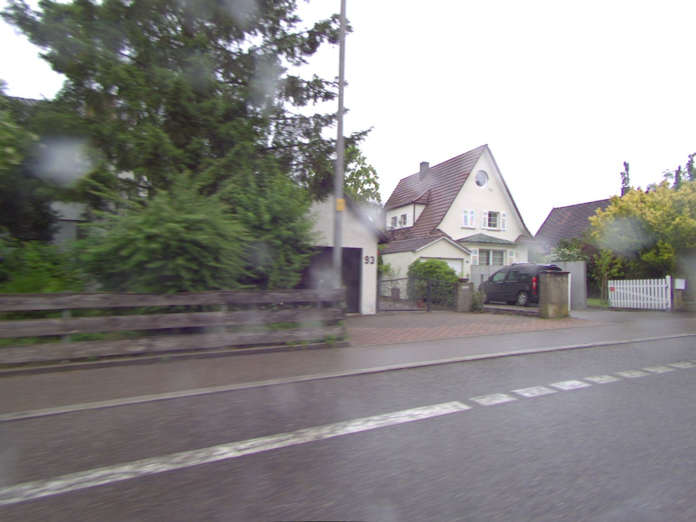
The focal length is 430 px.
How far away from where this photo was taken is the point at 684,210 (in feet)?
50.8

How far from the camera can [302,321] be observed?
7516 millimetres

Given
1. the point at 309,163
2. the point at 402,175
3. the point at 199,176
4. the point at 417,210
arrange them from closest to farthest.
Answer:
the point at 199,176, the point at 309,163, the point at 417,210, the point at 402,175

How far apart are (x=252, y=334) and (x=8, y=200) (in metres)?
5.77

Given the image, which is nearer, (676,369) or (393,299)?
(676,369)

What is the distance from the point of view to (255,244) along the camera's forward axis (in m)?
7.90

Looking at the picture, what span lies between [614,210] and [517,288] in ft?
15.0

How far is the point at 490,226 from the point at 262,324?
1100 inches

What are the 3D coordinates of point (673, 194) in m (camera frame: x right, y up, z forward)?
(10.99, 2.16, 15.19)

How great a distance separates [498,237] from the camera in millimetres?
33185

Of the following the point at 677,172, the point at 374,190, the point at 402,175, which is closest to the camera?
the point at 677,172

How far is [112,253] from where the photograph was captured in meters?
6.81

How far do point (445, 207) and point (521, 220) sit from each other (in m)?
6.52

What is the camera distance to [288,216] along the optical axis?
8.22m

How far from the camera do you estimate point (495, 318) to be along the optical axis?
426 inches

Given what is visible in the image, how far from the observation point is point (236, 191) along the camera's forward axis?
786cm

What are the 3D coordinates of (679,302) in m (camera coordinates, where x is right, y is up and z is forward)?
(11.22, -1.37, 15.22)

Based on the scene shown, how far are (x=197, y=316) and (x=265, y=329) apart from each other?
1.04 metres

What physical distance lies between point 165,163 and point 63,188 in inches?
73.0

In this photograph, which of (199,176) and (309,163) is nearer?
(199,176)

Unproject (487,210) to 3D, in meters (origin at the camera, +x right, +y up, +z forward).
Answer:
(11.17, 3.86, 35.16)

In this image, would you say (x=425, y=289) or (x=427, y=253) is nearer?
(x=425, y=289)

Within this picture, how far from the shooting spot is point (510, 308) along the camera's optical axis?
44.9 feet
